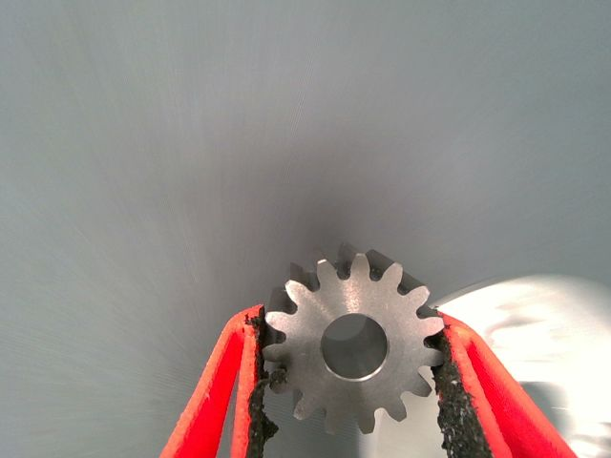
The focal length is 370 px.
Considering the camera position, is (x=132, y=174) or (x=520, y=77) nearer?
(x=132, y=174)

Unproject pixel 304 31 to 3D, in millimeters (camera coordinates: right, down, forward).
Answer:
(-3, -90, 164)

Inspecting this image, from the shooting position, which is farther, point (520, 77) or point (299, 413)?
point (520, 77)

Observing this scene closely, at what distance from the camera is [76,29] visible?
0.501ft

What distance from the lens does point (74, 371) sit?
0.509ft

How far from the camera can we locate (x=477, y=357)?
0.078 metres

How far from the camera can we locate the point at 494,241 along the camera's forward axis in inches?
6.96

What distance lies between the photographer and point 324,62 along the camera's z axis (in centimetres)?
16.5

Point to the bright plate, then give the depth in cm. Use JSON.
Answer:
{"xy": [536, 334], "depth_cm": 17.4}

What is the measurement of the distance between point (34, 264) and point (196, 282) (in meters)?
0.066

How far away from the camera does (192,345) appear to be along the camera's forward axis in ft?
0.526

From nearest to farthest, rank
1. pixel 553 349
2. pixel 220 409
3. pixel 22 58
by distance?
pixel 220 409, pixel 22 58, pixel 553 349

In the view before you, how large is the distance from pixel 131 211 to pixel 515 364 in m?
0.188

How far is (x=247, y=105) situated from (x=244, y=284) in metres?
0.078

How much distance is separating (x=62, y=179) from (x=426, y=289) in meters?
0.150

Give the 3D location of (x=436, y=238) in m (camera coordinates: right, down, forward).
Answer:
(0.058, 0.002, 0.173)

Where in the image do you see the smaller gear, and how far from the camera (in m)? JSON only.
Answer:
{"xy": [354, 342], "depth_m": 0.093}

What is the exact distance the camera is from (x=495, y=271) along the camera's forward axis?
177 millimetres

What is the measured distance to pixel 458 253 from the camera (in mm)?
175
